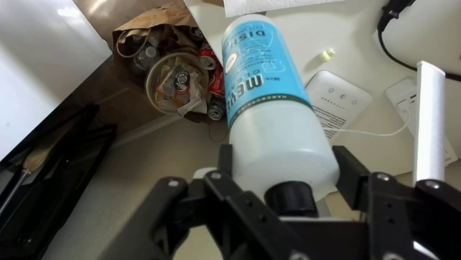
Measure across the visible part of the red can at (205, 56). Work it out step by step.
Real size ≈ 7.3 cm
Edges: (200, 48), (214, 69)
Apparent size = √((214 - 200)² + (69 - 48)²) = 25 px
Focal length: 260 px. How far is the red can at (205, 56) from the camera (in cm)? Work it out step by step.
Depth = focal length × real size / apparent size = 260 × 7.3 / 25 = 75.9 cm
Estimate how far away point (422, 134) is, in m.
0.252
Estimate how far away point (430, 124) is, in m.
0.256
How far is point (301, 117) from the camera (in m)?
0.148
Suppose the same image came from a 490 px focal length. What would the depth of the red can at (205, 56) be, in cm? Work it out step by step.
Depth = focal length × real size / apparent size = 490 × 7.3 / 25 = 143.1 cm
